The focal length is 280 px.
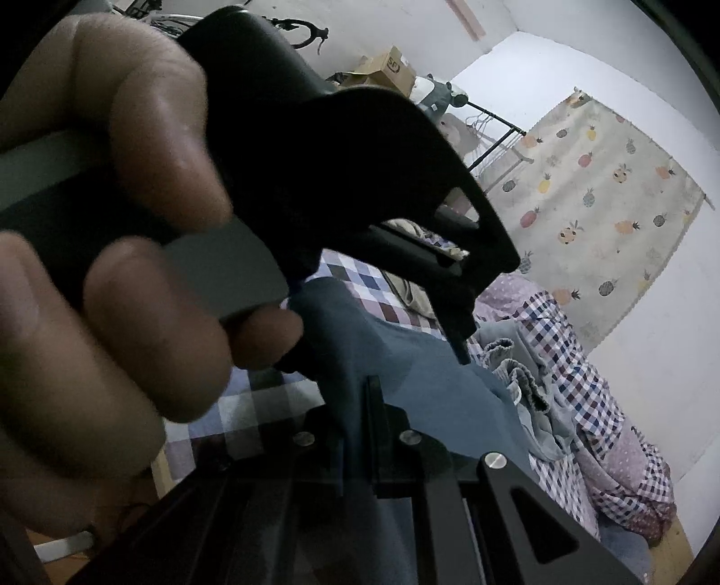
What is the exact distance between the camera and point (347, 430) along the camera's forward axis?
9.3cm

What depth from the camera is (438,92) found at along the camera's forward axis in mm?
1230

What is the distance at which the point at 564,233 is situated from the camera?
44.18 inches

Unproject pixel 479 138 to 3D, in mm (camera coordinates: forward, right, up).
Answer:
(1471, 839, 1181)

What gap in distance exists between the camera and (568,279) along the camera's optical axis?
109.9cm

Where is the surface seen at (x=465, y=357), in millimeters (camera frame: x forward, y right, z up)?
(132, 56, -23)

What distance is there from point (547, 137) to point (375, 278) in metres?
1.805

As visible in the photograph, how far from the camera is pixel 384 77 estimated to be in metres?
1.144

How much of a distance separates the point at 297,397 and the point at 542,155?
6.118 ft

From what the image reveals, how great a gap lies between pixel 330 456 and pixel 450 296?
0.075 meters

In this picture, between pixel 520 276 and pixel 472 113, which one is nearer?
pixel 520 276

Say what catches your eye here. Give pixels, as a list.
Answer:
- pineapple-print cloth [608,203]

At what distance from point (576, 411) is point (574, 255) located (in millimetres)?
864

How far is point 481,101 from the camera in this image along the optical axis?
4.861 ft

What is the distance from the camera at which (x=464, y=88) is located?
61.94 inches

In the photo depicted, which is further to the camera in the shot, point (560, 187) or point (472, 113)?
point (472, 113)

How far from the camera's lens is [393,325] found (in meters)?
0.269

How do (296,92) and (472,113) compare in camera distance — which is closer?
(296,92)
